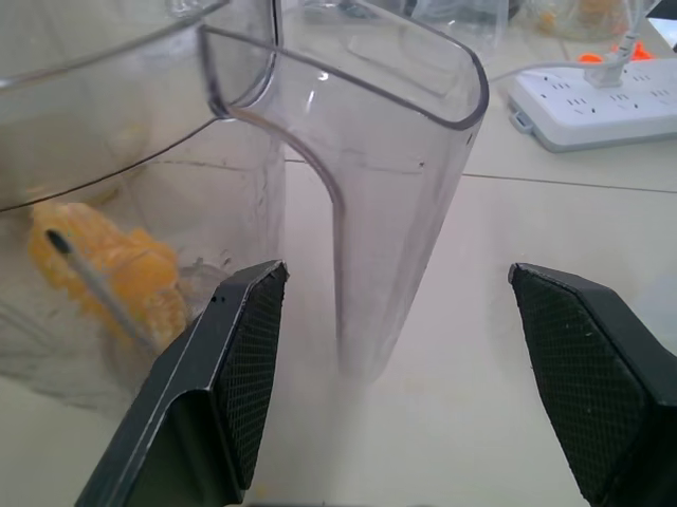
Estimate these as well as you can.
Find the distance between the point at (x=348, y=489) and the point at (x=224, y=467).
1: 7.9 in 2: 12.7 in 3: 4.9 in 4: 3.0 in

3: 4.9 in

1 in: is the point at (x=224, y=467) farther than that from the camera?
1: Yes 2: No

1: Yes

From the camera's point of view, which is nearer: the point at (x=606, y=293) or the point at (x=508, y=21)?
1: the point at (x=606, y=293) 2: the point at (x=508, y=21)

1: the point at (x=606, y=293)

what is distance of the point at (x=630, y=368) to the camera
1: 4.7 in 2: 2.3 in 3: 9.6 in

2: 2.3 in

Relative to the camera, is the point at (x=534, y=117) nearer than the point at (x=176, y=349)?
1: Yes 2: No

2: No

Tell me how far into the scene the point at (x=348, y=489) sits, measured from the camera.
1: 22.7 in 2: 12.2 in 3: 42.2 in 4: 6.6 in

4: 6.6 in

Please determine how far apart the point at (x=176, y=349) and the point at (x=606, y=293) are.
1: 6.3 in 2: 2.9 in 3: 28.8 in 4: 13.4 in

2: 2.9 in

